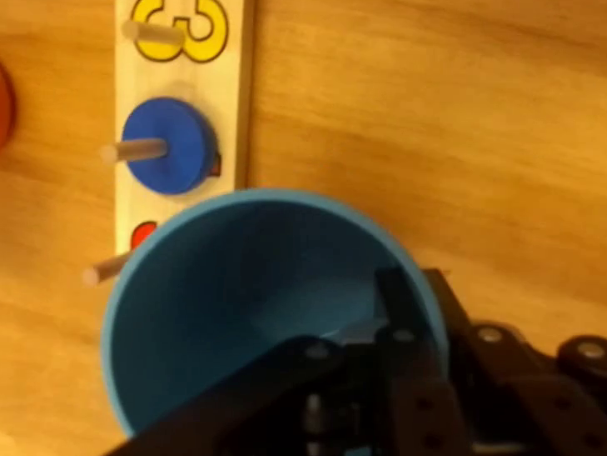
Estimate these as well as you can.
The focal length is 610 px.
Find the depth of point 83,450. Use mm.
308 millimeters
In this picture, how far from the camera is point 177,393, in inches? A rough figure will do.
7 inches
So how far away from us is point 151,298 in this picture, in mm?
170 millimeters
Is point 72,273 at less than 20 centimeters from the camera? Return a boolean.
false
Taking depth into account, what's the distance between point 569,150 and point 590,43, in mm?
35 millimeters
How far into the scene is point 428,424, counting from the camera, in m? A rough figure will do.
0.09 meters
